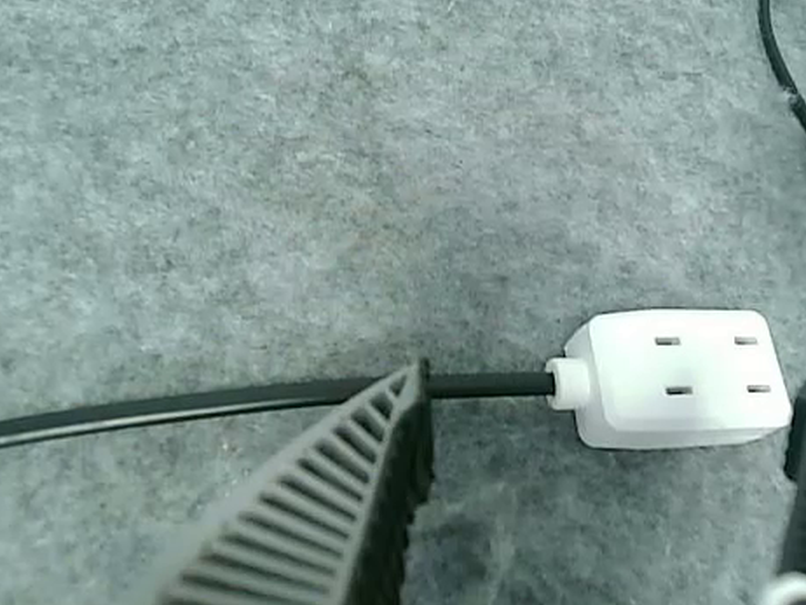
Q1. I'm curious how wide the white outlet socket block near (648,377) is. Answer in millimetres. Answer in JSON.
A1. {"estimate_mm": 31}

